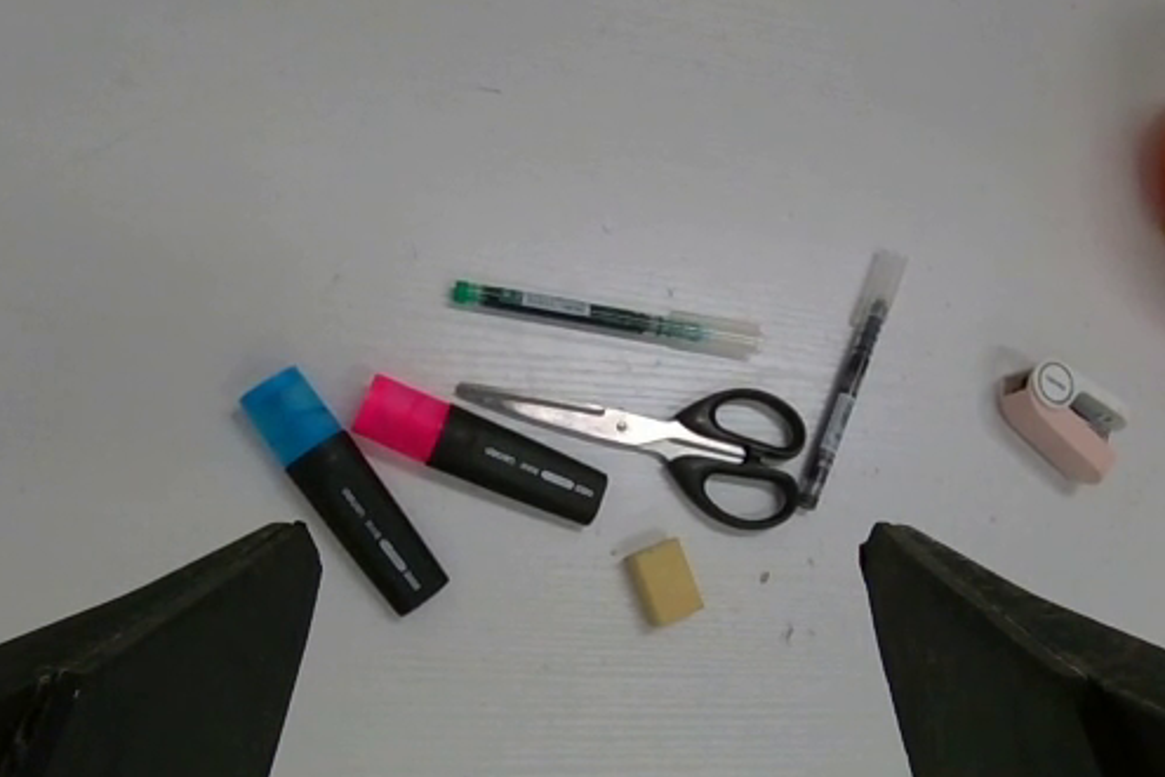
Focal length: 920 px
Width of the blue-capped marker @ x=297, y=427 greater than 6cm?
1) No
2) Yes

1) No

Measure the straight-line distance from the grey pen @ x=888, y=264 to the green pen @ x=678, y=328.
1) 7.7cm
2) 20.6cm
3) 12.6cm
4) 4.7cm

3) 12.6cm

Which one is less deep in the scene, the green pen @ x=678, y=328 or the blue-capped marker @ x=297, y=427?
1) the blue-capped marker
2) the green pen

1) the blue-capped marker

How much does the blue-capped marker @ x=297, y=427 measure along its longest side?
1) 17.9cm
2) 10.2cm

2) 10.2cm

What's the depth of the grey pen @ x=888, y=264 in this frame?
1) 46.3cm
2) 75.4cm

1) 46.3cm

